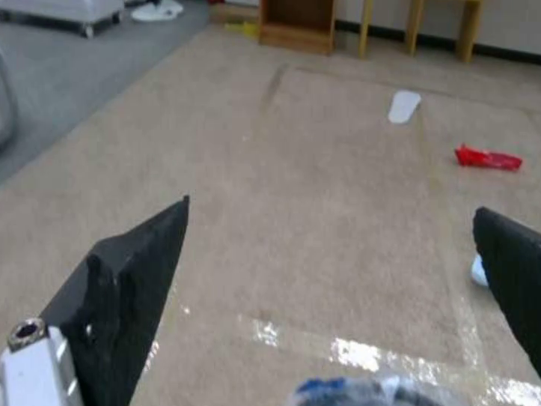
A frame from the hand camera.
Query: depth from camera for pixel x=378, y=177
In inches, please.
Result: Its depth is about 43.4 in.
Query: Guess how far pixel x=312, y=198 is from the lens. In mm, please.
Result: Looks like 1008 mm.
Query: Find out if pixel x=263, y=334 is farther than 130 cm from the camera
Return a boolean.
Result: False
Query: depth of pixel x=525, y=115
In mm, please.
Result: Approximately 1522 mm.
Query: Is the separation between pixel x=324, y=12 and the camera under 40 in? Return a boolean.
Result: False
